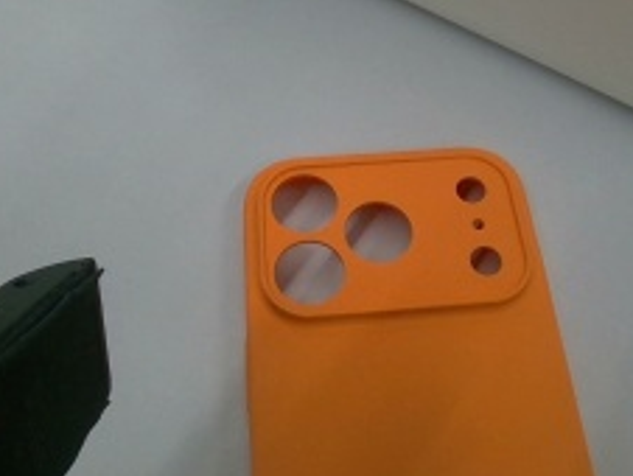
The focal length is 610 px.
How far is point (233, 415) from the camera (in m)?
0.148
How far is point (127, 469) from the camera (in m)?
0.142
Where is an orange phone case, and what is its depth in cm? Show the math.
Pixel: (424, 474)
Edge pixels: (251, 376), (564, 363)
Span in the image = √((564 − 251)² + (376 − 363)²) = 313 px
Actual span ≈ 7.4 cm
Depth = focal length × actual span ÷ span in the image = 610 × 7.4 ÷ 313 = 14.4 cm
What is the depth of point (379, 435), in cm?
13.7
